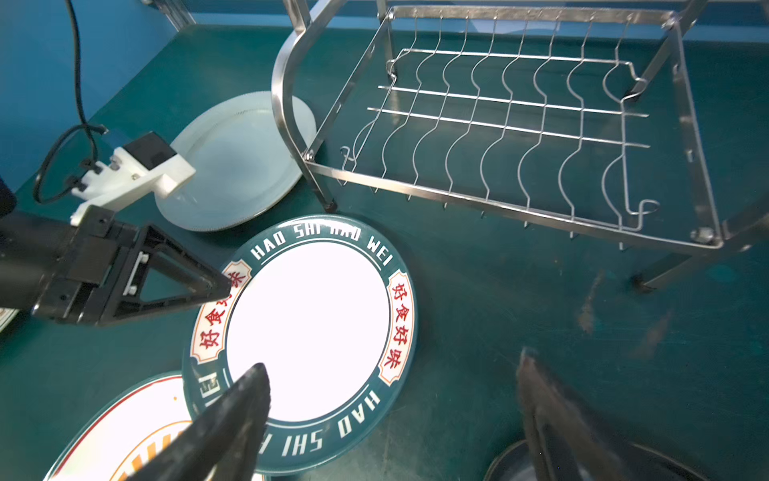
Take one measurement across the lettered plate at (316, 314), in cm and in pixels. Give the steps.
Physical size ~ 19.5 cm
Edges: (223, 271), (387, 410)
Apparent size = sqrt((387 - 223)**2 + (410 - 271)**2) = 215 px
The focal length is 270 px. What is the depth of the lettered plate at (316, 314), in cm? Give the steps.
Distance = focal length * physical size / apparent size = 270 * 19.5 / 215 = 24.5 cm
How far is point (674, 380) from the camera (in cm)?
20.3
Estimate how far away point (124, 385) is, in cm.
26.2
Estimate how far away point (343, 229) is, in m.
0.29
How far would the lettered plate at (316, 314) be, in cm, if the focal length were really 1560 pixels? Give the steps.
Distance = focal length * physical size / apparent size = 1560 * 19.5 / 215 = 141.5 cm
